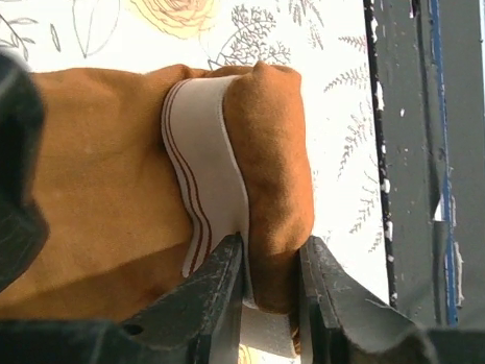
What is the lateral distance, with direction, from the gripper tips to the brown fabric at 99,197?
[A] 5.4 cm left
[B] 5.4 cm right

[A]

